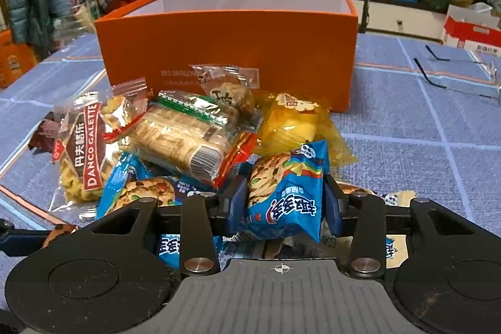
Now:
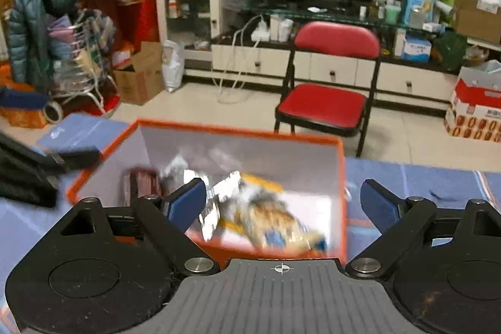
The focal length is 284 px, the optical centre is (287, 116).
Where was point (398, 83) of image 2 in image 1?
[389, 21]
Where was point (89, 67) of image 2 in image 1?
[89, 21]
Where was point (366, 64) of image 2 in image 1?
[357, 4]
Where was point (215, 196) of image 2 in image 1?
hidden
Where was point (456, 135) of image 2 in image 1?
hidden
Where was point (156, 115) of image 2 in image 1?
hidden
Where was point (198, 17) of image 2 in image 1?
out of view
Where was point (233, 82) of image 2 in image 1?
hidden
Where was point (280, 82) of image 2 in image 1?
hidden
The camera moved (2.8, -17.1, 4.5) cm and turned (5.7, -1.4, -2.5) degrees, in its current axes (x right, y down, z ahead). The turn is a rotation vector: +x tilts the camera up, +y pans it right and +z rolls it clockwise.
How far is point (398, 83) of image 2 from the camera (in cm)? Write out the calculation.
Same point in image 1: (389, 21)
Lens distortion: too large to triangulate
Depth by eye ≈ 138.2 cm
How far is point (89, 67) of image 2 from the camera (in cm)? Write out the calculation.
Same point in image 1: (89, 21)
Lens distortion: too large to triangulate
Depth by eye ≈ 121.1 cm
